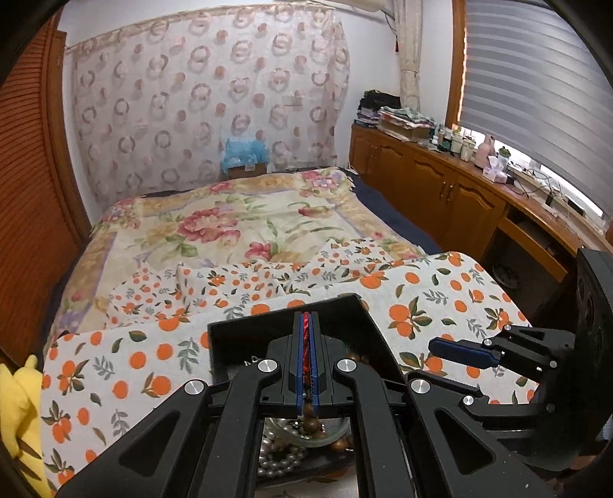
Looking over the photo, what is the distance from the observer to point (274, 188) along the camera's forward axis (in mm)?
1158

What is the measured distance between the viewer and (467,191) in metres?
1.057

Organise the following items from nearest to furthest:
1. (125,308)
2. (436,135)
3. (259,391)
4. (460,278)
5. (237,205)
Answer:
1. (259,391)
2. (460,278)
3. (125,308)
4. (237,205)
5. (436,135)

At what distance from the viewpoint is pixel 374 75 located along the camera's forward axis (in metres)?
1.583

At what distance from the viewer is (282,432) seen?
0.433 ft

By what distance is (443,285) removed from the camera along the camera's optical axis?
0.290 meters

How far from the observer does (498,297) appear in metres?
0.274

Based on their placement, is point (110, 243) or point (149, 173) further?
point (149, 173)

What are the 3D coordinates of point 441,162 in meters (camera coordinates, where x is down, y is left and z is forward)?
(-0.600, -0.826, 1.178)

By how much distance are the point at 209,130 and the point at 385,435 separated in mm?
1970

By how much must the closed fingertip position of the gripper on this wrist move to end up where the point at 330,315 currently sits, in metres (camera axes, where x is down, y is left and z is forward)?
(0.013, -0.021, 0.072)

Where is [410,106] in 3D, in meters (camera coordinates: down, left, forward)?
(-1.283, -0.864, 1.512)

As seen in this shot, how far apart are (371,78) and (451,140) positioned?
942mm

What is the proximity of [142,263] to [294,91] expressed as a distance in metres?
1.678

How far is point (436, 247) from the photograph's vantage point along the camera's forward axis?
85.4 cm

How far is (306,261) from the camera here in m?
0.733

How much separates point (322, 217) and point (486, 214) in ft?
2.948

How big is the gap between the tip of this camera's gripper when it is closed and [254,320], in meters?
0.063

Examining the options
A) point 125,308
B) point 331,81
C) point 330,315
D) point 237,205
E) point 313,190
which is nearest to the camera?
point 330,315

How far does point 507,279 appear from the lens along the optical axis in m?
1.090

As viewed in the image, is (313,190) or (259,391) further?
(313,190)

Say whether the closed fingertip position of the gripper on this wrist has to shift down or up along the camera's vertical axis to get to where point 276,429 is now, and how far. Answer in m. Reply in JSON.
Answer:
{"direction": "down", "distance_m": 0.084}

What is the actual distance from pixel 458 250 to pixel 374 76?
5.498ft

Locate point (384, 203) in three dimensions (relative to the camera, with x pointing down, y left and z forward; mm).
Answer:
(-286, -391, 1117)

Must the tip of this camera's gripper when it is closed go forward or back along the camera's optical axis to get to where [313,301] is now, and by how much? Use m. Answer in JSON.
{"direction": "forward", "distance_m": 0.130}

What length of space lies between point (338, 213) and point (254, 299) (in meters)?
0.580
